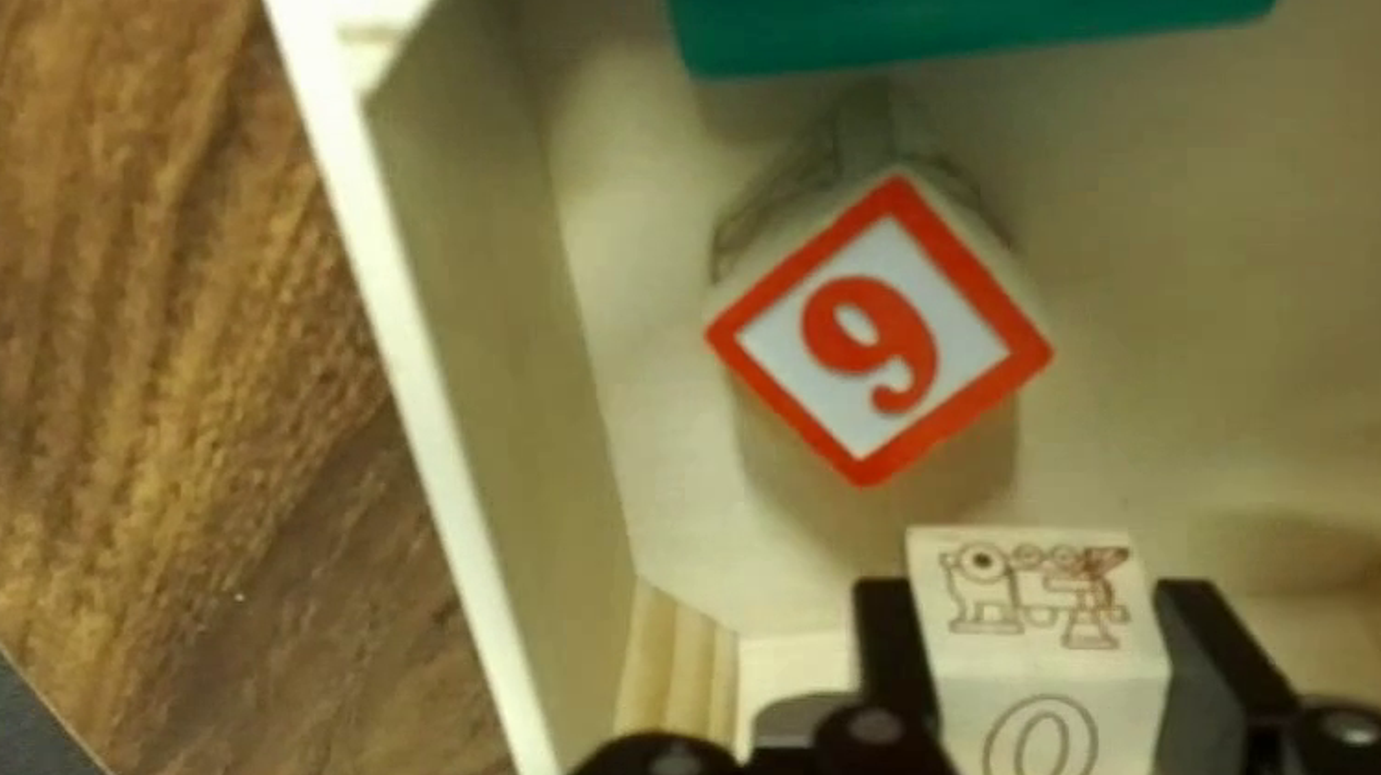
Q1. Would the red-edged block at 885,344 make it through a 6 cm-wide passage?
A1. Yes.

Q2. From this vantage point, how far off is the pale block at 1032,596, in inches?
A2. 6.5 in or so.

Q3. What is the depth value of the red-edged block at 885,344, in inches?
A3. It's 6.2 in away.

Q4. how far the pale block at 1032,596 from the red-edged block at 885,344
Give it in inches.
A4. Just about 1.4 in.

